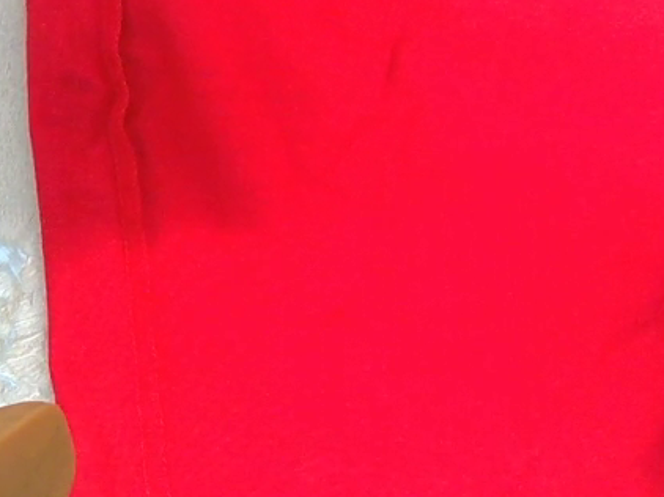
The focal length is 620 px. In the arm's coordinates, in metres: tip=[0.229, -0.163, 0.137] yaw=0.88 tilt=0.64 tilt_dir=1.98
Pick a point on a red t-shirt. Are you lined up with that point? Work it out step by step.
Red t-shirt: pixel (452, 142)
Spot straight below the gripper: (254, 336)
Error right in the picture ≈ 0.072 m
Error up in the picture ≈ 0.071 m
Picture right, in the arm's axes = (cos(yaw), sin(yaw)) = (cos(0.88), sin(0.88)) = (0.637, 0.771)
Picture up, in the arm's axes = (-sin(yaw), cos(yaw)) = (-0.771, 0.637)
Move = error right × picture right + error up × picture up = 0.072 × (0.637, 0.771) + 0.071 × (-0.771, 0.637) = (-0.009, 0.101) m
Goal = tip + move = (0.229, -0.163) + (-0.009, 0.101) = (0.220, -0.062) m
Length of the move = √((-0.009)² + 0.101²) = 0.101 m
Lined up (within 0.02 m)? 0.101 ≥ 0.02, so no
